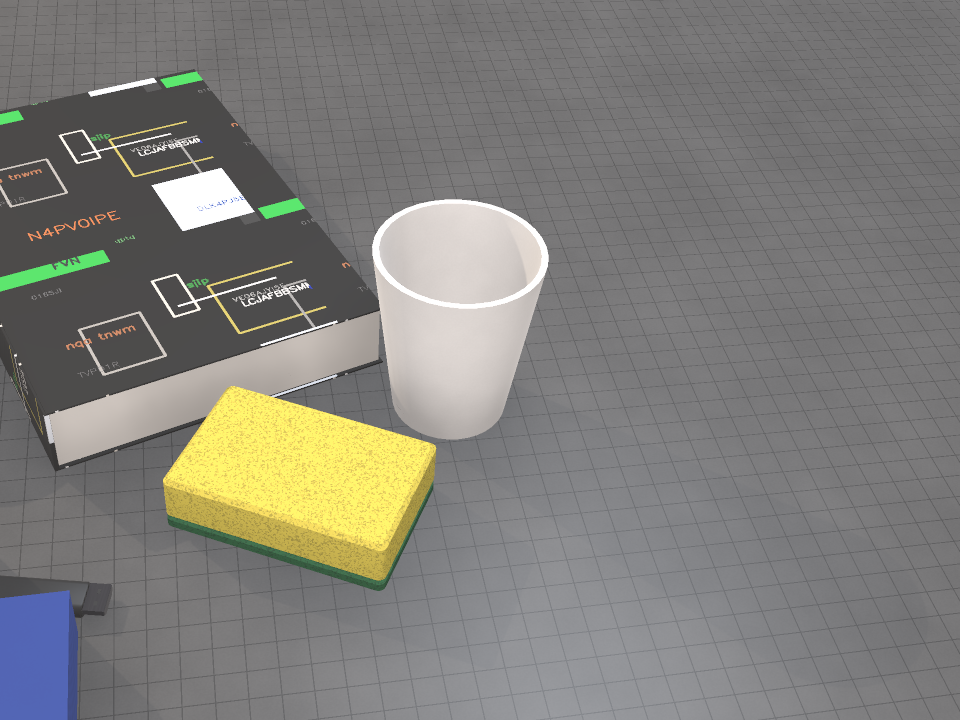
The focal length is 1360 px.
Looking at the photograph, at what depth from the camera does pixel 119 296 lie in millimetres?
644

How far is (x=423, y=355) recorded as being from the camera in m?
0.599

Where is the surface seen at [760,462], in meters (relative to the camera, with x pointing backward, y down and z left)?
(-0.645, 0.049, -0.133)

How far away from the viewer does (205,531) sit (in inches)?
22.92

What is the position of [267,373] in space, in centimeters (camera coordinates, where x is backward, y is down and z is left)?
(-64.2, 0.6, 10.1)

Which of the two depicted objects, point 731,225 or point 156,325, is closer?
point 156,325

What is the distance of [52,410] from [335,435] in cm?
12.2

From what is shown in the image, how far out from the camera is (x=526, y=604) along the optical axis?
0.572 meters

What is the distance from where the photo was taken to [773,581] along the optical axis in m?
0.591

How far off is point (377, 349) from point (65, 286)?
0.499 feet

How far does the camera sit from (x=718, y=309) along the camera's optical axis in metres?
0.727

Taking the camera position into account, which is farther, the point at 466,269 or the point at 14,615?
the point at 466,269

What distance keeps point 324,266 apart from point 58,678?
25.1 cm

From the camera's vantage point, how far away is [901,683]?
0.557 m

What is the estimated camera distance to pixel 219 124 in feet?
2.489

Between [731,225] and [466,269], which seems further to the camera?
[731,225]

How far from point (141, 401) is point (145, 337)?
0.032 m
